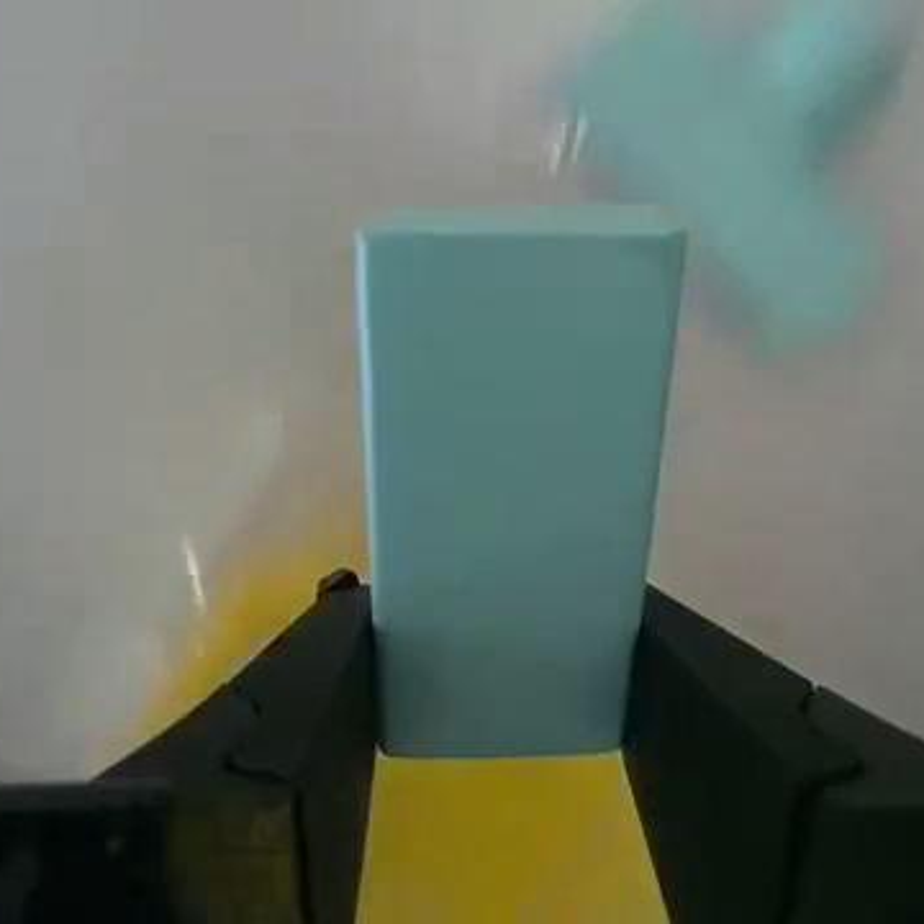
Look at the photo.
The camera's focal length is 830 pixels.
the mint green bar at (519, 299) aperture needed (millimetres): 28
